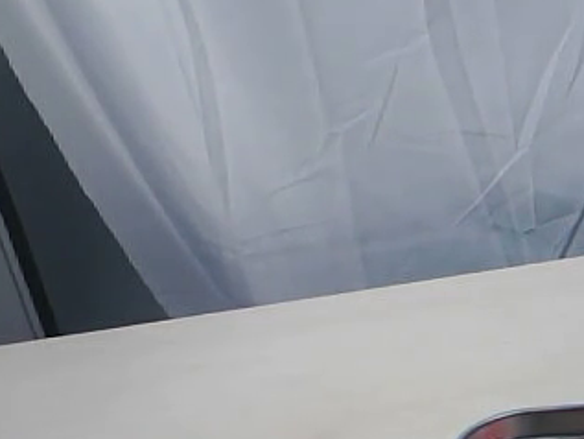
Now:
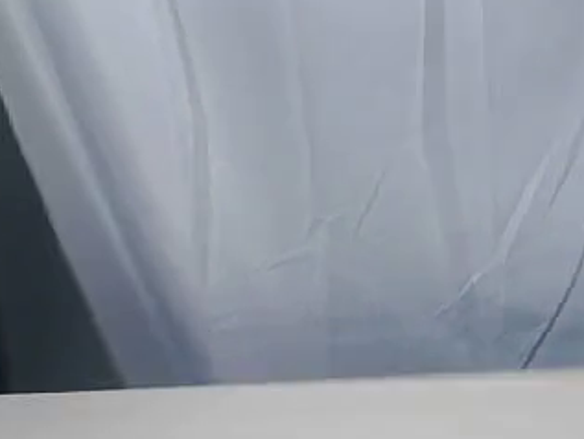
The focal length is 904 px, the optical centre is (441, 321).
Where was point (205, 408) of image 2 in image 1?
[244, 331]
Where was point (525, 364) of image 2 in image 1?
[562, 253]
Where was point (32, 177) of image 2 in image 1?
[42, 120]
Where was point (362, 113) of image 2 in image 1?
[363, 10]
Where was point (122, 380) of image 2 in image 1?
[163, 314]
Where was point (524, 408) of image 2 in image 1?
[562, 296]
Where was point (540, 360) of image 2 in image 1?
[577, 247]
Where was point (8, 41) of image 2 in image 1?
out of view
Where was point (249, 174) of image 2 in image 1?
[257, 89]
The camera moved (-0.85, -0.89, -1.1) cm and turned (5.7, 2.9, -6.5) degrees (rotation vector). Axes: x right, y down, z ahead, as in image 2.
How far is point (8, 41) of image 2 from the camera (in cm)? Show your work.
In image 1: out of view, so can't triangulate
Estimated depth: about 71.5 cm
